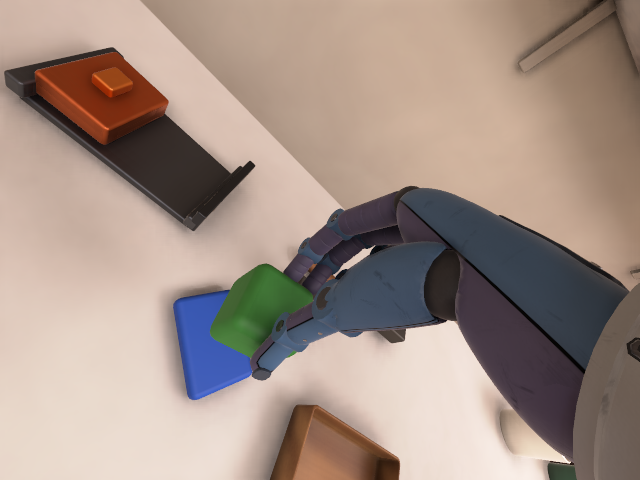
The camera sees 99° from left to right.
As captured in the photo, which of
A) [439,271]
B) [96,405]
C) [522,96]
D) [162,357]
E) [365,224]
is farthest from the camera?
[522,96]

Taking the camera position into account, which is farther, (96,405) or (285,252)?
(285,252)

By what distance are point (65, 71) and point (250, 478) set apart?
1.315 feet

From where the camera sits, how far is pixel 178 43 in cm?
39.8

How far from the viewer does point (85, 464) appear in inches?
7.38

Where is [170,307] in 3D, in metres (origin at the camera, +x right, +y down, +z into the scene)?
(-0.142, 0.064, 0.259)

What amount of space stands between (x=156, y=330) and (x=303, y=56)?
79.5 cm

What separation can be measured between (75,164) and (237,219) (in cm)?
16.0

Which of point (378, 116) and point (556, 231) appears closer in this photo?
point (378, 116)

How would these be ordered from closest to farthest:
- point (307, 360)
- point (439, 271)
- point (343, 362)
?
point (439, 271), point (307, 360), point (343, 362)

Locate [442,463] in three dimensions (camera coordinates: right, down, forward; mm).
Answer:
(193, 351, 428)

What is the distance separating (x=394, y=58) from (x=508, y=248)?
2.624 feet

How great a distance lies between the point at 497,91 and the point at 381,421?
2.573 ft

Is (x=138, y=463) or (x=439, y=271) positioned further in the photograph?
(x=138, y=463)

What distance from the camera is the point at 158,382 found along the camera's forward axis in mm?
231

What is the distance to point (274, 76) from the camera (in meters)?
0.82

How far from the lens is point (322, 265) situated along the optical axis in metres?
0.20

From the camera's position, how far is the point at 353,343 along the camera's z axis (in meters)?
0.40

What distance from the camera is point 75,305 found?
21.5 centimetres

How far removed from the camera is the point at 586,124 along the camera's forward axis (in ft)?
2.22

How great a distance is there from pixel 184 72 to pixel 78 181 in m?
0.23

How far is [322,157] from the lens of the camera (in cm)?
95.6

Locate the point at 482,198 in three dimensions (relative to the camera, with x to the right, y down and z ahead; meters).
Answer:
(0.526, -0.134, 0.882)
